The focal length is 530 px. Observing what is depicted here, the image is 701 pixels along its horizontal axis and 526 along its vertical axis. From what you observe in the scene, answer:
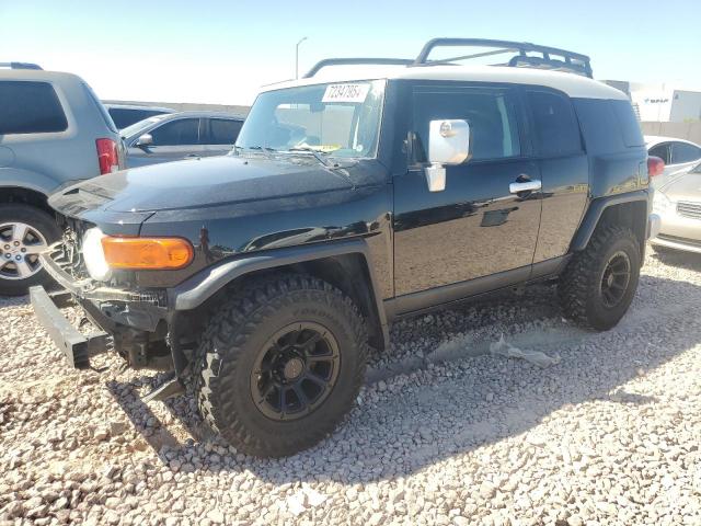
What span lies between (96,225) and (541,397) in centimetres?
268

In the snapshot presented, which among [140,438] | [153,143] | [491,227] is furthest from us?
[153,143]

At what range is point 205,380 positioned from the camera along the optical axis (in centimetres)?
241

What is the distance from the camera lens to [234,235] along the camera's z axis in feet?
7.70

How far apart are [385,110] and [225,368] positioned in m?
1.62

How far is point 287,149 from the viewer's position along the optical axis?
3.34 meters

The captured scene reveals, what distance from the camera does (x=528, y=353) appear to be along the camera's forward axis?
3.77m

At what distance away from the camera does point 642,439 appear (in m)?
2.80

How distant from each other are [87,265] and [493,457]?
2242 mm

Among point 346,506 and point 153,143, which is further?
point 153,143

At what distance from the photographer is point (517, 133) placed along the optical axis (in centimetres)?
356

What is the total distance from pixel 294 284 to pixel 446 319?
2.22 meters

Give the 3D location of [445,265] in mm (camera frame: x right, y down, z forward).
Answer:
(575, 17, 3219)

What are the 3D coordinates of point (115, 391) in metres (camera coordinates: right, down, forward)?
(-1.41, 0.78, 3.19)

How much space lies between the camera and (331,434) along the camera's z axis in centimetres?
281

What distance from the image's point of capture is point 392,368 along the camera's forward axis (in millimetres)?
3627

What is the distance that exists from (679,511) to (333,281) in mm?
1905

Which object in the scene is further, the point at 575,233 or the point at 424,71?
the point at 575,233

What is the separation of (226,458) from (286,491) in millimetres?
395

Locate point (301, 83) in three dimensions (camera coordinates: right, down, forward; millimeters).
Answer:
(-326, -1197, 3543)

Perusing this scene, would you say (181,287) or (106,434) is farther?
(106,434)

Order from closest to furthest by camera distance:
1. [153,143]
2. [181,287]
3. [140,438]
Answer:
[181,287]
[140,438]
[153,143]

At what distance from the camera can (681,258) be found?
681 centimetres
